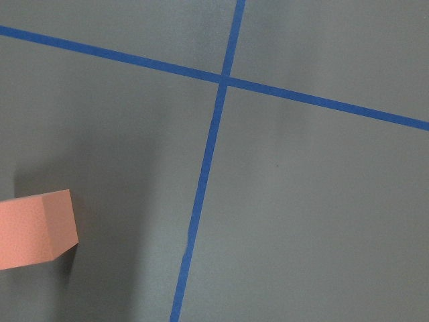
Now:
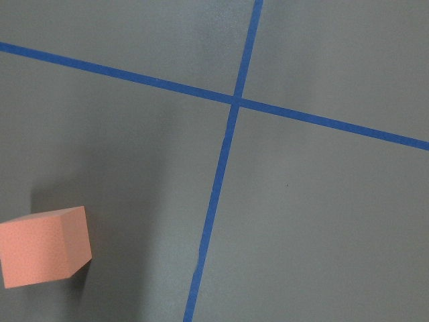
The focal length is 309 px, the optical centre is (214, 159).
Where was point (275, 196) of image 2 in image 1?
[265, 178]
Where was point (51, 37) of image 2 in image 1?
[31, 15]
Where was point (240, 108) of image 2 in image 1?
[229, 87]
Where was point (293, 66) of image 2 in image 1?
[283, 43]
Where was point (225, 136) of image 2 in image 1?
[213, 116]
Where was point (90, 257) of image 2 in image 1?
[77, 241]
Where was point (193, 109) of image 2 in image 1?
[180, 89]
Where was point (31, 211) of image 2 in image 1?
[14, 195]
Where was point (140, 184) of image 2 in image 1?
[126, 167]
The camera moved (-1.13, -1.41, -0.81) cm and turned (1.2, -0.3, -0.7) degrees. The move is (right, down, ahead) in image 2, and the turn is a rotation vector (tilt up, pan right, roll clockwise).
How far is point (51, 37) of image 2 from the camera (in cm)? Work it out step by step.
In image 1: (31, 15)
Lens distortion: small
With the camera's turn undone = (31, 15) rotated by (-1.2, 0.3, 0.7) degrees = (37, 21)
Shift in y = 21 − 37 = -16 px
Pixels from centre = 21 − 159 = -138 px
Depth = (focal length × move down − pixels from centre × move ahead) / shift = (309 × (-1.41) − (-138) × (-0.81)) / (-16) = (-435.69 − 111.78) / (-16) = -547.47 / (-16) = 34.2 cm
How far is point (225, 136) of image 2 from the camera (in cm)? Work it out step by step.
In image 1: (213, 116)
Lens distortion: small
With the camera's turn undone = (213, 116) rotated by (-1.2, 0.3, 0.7) degrees = (215, 123)
Shift in y = 123 − 136 = -13 px
Pixels from centre = 123 − 159 = -36 px
Depth = (focal length × move down − pixels from centre × move ahead) / shift = (309 × (-1.41) − (-36) × (-0.81)) / (-13) = (-435.69 − 29.16) / (-13) = -464.85 / (-13) = 35.8 cm
